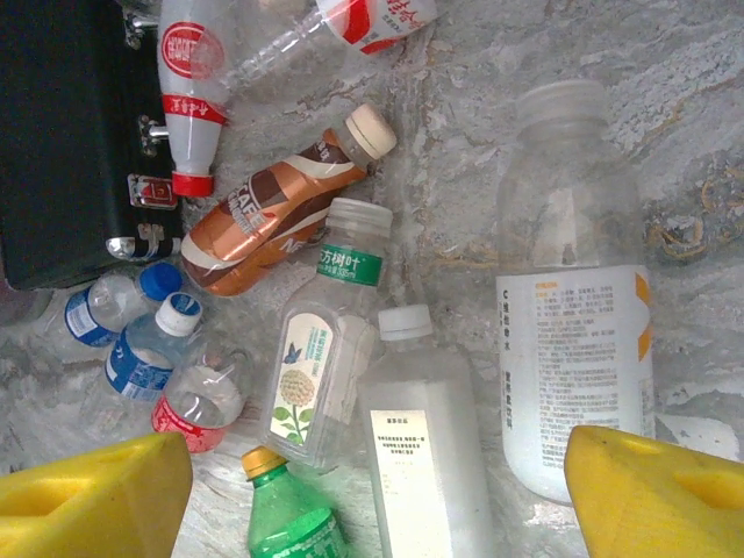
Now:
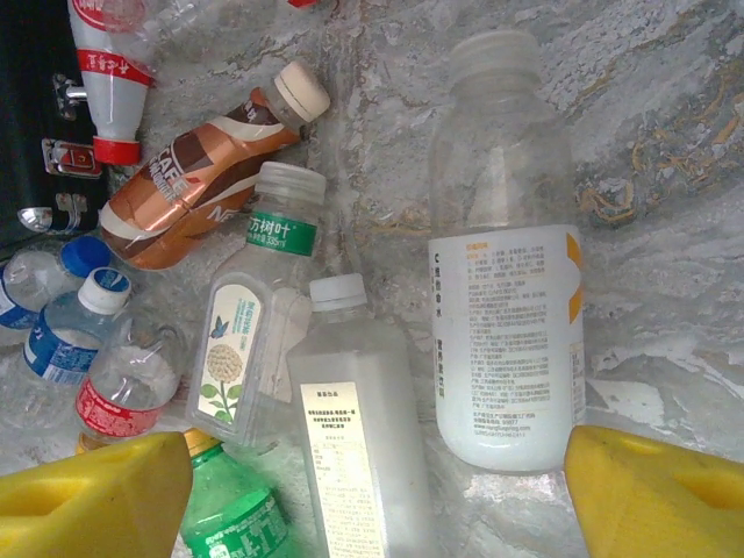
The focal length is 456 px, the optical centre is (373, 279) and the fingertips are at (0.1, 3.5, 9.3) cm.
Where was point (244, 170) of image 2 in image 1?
[315, 205]
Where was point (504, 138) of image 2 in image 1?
[568, 176]
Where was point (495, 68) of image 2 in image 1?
[562, 114]
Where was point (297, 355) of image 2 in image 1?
[366, 382]
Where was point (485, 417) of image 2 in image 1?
[553, 450]
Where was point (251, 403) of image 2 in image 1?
[321, 427]
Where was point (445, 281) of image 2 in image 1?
[514, 317]
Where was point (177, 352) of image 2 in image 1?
[244, 374]
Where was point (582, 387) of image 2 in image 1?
[652, 423]
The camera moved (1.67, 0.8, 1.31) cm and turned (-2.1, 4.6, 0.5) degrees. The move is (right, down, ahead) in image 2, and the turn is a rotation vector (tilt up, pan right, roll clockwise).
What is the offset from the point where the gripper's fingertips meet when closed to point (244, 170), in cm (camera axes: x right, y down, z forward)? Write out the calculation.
Same point in image 1: (315, 205)
Lens distortion: small
With the camera's turn undone = (315, 205) rotated by (2.1, -4.6, -0.5) degrees = (276, 187)
Parallax in x = 276 − 244 = 32 px
Pixels from centre = 276 − 373 = -97 px
Depth = (focal length × move right − pixels from centre × move ahead) / parallax = (456 × 1.67 − (-97) × 1.31) / 32 = (761.52 − (-127.07)) / 32 = 888.59 / 32 = 27.8 cm
Right of the camera = (x − centre x) × depth / focal length = (244 − 373) × 27.8 / 456 = -7.9 cm
Down from the camera = (y − centre y) × depth / focal length = (170 − 279) × 27.8 / 456 = -6.6 cm
Offset = (right, down, depth) − fingertips = (-7.9, -6.6, 27.8) − (0.1, 3.5, 9.3) = (-8.0, -10.1, 18.5) cm
If I closed now, would that point be between the fingertips? no
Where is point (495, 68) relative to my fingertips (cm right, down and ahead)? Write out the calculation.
Same point in image 1: (562, 114)
Lens distortion: small
With the camera's turn undone = (562, 114) rotated by (2.1, -4.6, -0.5) degrees = (521, 99)
Parallax in y = 99 − 68 = 31 px
Pixels from centre = 99 − 279 = -180 px
Depth = (focal length × move down − pixels from centre × move ahead) / parallax = (456 × 0.8 − (-180) × 1.31) / 31 = (364.8 − (-235.8)) / 31 = 600.6 / 31 = 19.4 cm
Right of the camera ≈ 5.3 cm
Down from the camera ≈ -9.1 cm
Offset = (right, down, depth) − fingertips = (5.3, -9.1, 19.4) − (0.1, 3.5, 9.3) = (5.2, -12.6, 10.1) cm
If I closed now, would that point be between the fingertips? no
